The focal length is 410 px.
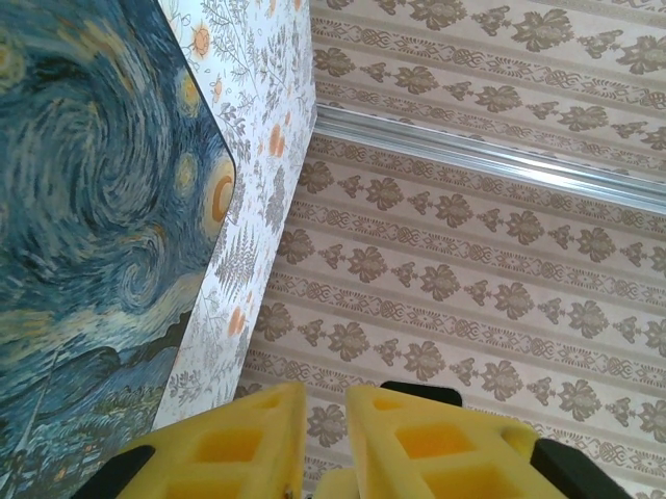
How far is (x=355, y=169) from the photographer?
78.5cm

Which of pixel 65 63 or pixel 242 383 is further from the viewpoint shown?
pixel 242 383

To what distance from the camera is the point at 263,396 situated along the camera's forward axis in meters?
0.082

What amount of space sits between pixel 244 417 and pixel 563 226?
0.820 meters

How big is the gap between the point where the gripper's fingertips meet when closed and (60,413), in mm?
69

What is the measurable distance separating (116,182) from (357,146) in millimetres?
732

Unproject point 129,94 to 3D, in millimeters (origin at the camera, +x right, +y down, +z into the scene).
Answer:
(-47, -36, 92)

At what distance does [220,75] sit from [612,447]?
0.805m

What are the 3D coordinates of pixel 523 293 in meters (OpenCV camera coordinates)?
(0.338, 0.079, 0.727)

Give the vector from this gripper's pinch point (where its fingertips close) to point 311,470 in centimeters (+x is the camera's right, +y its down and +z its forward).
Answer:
(-4.2, 32.3, 55.9)

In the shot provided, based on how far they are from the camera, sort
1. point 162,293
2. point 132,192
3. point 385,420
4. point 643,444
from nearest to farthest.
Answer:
point 385,420 < point 132,192 < point 162,293 < point 643,444

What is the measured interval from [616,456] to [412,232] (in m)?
0.505

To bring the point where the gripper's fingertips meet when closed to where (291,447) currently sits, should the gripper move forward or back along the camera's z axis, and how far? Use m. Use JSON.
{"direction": "back", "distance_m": 0.017}

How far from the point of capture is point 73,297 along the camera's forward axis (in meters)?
0.091

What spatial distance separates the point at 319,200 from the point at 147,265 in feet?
2.155

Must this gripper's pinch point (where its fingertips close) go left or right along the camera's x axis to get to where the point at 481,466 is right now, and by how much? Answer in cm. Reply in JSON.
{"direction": "right", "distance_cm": 1.9}

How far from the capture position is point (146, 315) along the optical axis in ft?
0.418

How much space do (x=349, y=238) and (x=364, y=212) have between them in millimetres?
59

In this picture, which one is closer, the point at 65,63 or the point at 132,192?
the point at 65,63

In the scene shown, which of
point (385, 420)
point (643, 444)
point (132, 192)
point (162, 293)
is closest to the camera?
point (385, 420)

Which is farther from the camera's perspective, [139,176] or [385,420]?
[139,176]

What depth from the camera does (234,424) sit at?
0.232 ft

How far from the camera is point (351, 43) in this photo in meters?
0.606

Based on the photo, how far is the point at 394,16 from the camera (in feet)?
1.767

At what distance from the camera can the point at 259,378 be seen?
685 millimetres

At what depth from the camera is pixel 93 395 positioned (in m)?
0.109

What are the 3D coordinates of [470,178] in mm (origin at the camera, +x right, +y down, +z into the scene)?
(259, -139, 781)
